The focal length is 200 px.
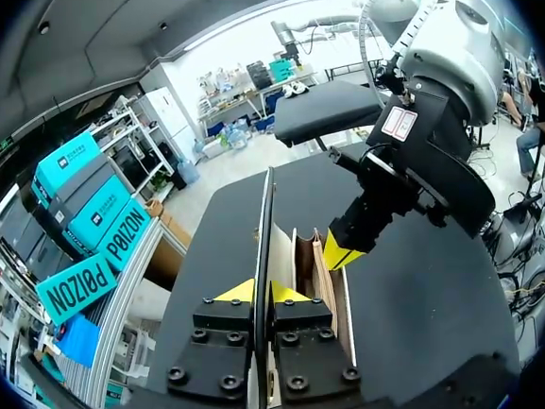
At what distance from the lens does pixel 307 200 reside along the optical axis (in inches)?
19.41

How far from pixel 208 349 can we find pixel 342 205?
41.8 centimetres

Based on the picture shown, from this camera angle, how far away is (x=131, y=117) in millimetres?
2677

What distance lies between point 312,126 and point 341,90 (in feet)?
2.247

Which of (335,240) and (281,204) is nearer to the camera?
(335,240)

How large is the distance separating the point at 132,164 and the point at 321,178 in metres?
3.219

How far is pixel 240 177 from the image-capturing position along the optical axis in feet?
9.096

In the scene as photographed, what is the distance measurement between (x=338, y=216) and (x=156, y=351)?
510 millimetres

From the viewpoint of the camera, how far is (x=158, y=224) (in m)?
0.871

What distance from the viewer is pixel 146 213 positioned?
0.872 meters

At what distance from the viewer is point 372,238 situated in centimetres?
17.0

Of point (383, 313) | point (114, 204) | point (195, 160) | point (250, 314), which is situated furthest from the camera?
point (195, 160)

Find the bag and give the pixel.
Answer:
(304, 259)

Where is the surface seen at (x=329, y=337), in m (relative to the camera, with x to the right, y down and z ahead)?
(0.023, 0.053, 0.064)

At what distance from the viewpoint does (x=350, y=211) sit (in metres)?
0.161

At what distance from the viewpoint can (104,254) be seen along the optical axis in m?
0.571

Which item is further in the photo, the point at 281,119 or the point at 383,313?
the point at 281,119

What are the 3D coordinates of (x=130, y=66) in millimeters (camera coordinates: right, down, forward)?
(-3169, -3223, 2864)
